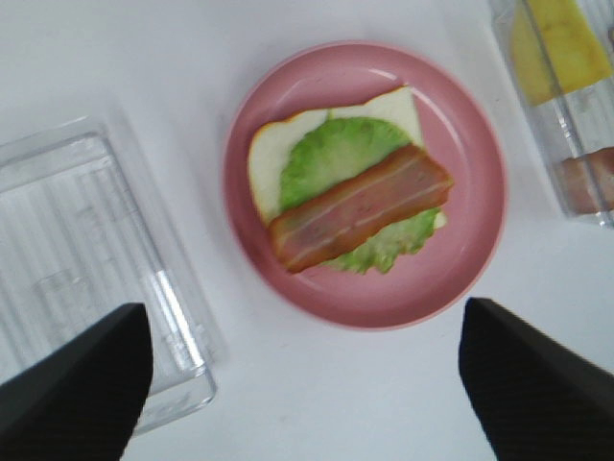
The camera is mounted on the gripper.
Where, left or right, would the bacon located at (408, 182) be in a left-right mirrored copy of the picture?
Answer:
left
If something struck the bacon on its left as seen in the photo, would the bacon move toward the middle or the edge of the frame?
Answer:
the edge
